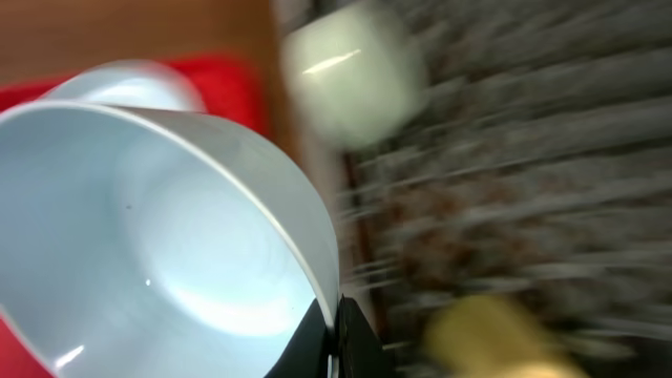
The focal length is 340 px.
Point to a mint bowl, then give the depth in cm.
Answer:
(352,68), 24.8 cm

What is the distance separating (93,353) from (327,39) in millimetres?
227

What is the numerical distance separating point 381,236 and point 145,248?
220 mm

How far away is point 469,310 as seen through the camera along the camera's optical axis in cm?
26.0

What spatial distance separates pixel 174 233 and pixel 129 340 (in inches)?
1.76

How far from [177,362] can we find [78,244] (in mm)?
60

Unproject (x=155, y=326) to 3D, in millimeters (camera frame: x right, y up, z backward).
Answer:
(-72, -56, -138)

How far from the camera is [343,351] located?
0.066 meters

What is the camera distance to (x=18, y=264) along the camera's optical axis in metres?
0.114

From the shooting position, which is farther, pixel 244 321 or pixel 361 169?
pixel 361 169

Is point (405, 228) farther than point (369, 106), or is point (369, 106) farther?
point (405, 228)

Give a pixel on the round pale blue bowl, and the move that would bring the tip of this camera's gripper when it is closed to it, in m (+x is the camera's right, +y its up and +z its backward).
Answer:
(158, 231), offset (-0.070, 0.017, -0.043)

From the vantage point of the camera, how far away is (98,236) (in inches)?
5.13

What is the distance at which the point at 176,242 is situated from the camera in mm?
139

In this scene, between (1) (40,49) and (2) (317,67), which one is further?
(1) (40,49)

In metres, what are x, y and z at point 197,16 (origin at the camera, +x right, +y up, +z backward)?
(-0.163, 0.208, -0.409)

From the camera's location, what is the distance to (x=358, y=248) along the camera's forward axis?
0.318 meters

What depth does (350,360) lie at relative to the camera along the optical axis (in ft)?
0.198

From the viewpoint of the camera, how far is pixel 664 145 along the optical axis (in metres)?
0.305
